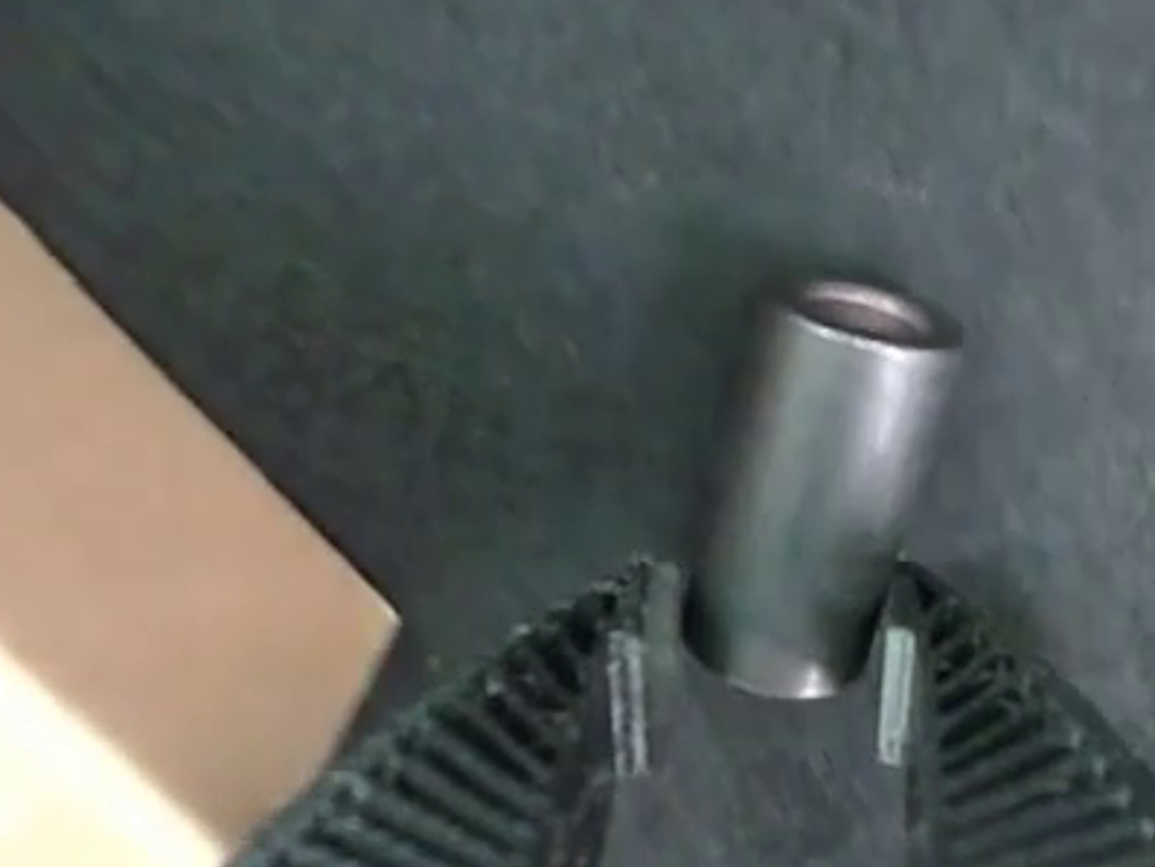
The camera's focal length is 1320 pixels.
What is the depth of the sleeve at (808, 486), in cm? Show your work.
Real span ≈ 1.8 cm
Opposite edges: (721, 459), (904, 516)
Apparent span = sqrt((904 - 721)^2 + (516 - 459)^2) = 192 px
Distance from the camera = focal length * real span / apparent span = 1320 * 1.8 / 192 = 12.4 cm
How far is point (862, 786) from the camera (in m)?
0.161
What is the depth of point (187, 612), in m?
0.133
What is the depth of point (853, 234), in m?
0.136
